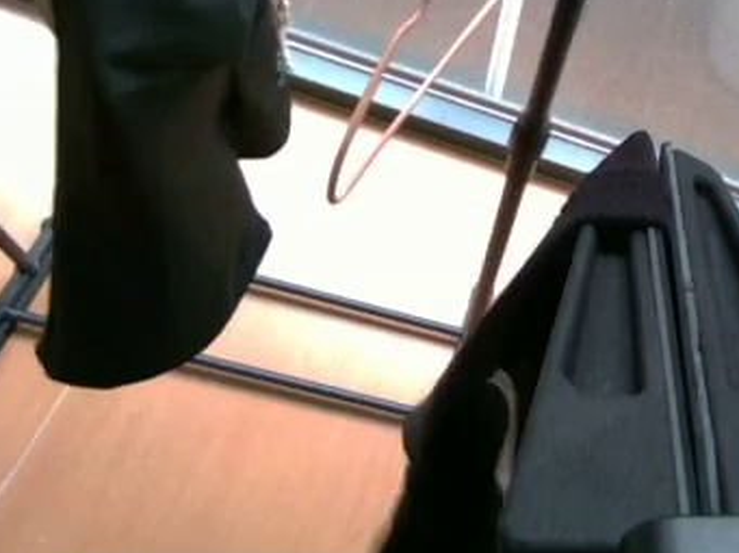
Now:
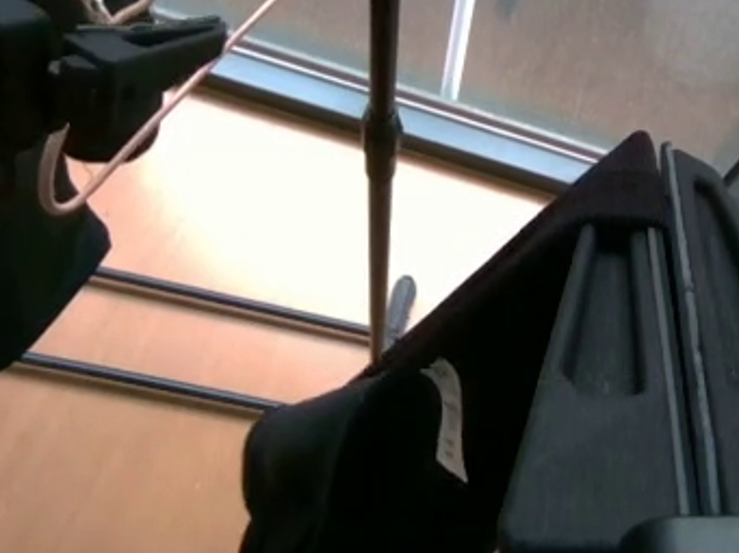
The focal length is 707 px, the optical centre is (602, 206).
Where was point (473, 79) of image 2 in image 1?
[518, 85]
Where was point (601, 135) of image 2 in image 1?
hidden
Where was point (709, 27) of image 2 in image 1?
out of view
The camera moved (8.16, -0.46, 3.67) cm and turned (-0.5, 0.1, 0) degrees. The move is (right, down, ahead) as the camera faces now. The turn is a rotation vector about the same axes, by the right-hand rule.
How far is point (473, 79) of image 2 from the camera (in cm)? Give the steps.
Match in image 1: (518, 85)
Lens distortion: small
Corrected for the turn = (518, 85) rotated by (0.5, -0.1, 0) degrees = (517, 79)
Shift in x = 517 − 473 = 44 px
Pixels from centre = 517 − 602 = -85 px
Depth = (focal length × move right − pixels from centre × move ahead) / shift = (707 × 8.16 − (-85) × 3.67) / 44 = (5769.12 − (-311.95)) / 44 = 6081.07 / 44 = 138.2 cm
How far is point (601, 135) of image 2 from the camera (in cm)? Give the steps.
Match in image 1: hidden, so can't triangulate
Depth ≈ 147.4 cm
